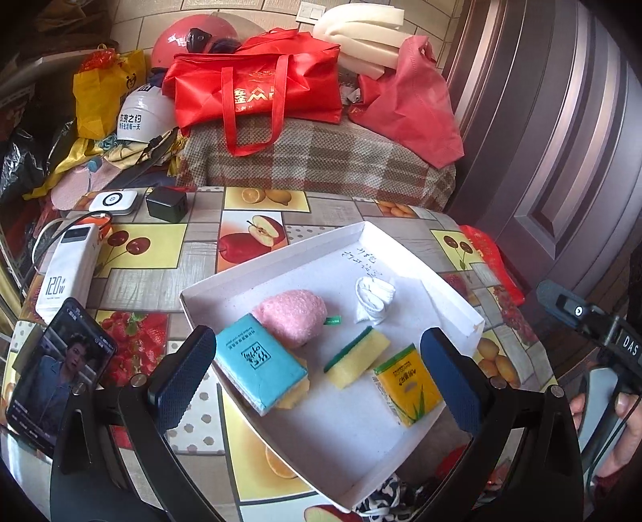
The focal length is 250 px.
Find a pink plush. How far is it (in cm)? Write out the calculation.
Position in the image: (293, 316)
Opposite edges: (275, 295), (315, 335)
Apparent size = √((315 - 275)² + (335 - 295)²) = 57 px
True size ≈ 5.7 cm
Distance = focal length · true size / apparent size = 250 · 5.7 / 57 = 25.0 cm
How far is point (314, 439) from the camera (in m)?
0.19
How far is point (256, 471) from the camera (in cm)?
15.2
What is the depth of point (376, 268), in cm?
37.8
